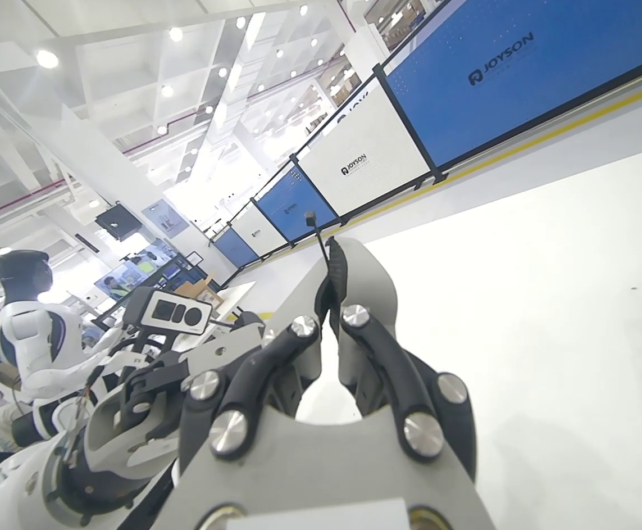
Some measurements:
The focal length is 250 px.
Q1. Depth-wise, which is further back, point 493,127 or point 585,116?
(1) point 585,116 (2) point 493,127
A1. 2

Q2. What's the distance to point 148,84 from the camera position?
(1) 3.0 feet (2) 1.5 feet (3) 6.0 feet (4) 11.9 feet
A2. 4

Q3. What's the distance between point 163,71 and point 149,62?
(1) 2.5 feet (2) 1.2 feet (3) 0.6 feet
A3. 3

